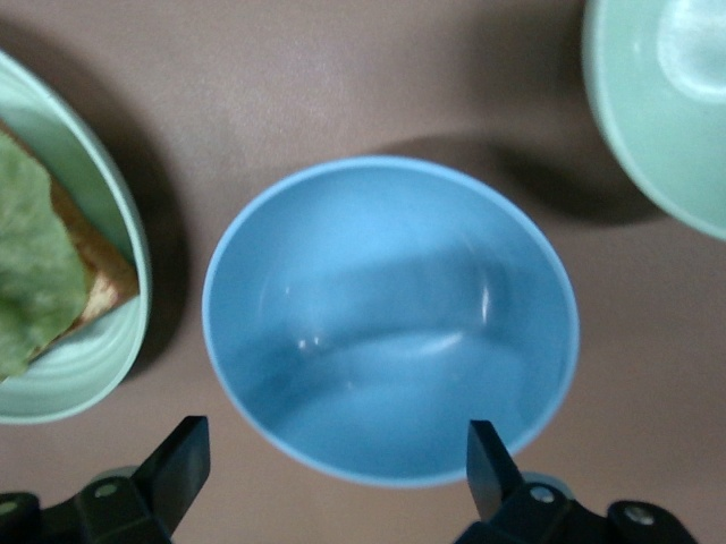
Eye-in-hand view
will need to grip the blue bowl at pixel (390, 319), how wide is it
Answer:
13.2 cm.
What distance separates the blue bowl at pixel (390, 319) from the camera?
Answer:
20.9 cm.
